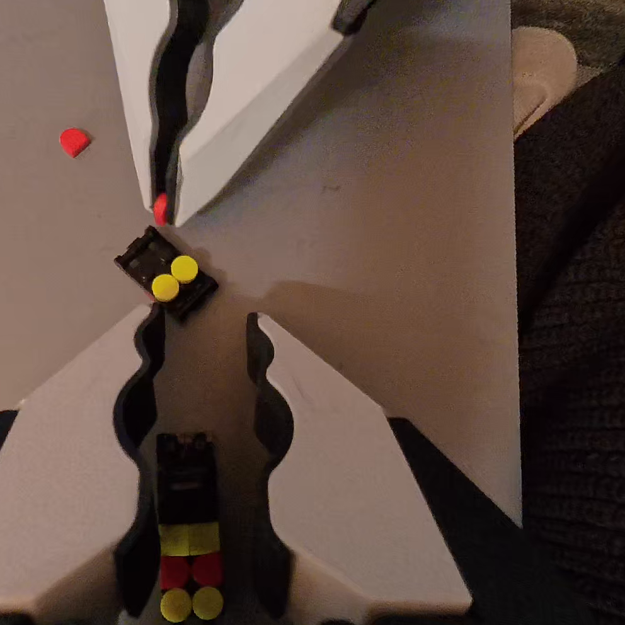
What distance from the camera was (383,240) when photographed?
177 millimetres

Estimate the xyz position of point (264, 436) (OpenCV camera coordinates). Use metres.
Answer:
(-0.012, 0.028, 0.111)

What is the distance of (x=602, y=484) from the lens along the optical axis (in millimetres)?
131

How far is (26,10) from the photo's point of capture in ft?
0.577

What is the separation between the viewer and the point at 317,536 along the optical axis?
7.1 cm

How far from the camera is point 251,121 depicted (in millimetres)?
122

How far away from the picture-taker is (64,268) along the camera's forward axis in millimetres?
149

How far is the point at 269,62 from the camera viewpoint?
11.3cm

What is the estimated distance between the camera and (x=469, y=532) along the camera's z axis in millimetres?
75

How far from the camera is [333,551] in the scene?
69 millimetres
